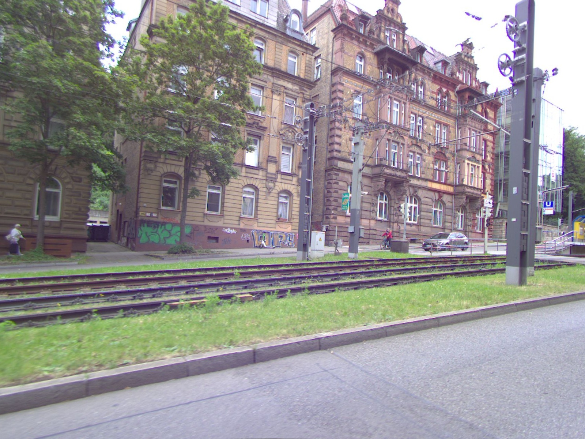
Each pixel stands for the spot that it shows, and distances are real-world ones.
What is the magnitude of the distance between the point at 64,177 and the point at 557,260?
25.2m

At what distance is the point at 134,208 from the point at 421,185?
90.1 ft

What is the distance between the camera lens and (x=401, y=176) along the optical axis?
33.5m

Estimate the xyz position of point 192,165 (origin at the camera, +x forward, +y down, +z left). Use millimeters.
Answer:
(22976, -3335, 6511)

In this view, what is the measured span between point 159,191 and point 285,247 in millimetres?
9049

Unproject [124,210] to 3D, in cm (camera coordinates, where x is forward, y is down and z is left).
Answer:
(2493, -65, 1194)

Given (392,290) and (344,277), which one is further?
(344,277)

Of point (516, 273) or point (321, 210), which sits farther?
point (321, 210)

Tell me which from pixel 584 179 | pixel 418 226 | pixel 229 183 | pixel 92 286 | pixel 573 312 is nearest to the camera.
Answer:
pixel 573 312

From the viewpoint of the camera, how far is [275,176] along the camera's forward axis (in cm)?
2681

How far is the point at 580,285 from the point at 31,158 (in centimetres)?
1921

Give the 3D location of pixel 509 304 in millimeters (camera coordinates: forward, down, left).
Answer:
(6632, 1466, -3852)

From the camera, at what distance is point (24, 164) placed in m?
17.9

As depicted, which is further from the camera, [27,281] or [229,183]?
[229,183]

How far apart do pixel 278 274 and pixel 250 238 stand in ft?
49.1

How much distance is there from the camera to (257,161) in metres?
26.1

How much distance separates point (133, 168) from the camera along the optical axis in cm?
2339

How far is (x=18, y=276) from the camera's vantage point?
8421mm

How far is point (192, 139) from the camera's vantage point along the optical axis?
55.5ft

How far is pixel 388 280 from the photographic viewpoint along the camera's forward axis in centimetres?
970

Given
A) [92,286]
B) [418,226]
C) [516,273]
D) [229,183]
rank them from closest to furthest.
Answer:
1. [92,286]
2. [516,273]
3. [229,183]
4. [418,226]

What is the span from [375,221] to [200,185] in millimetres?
17176

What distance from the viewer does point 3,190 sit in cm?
1739
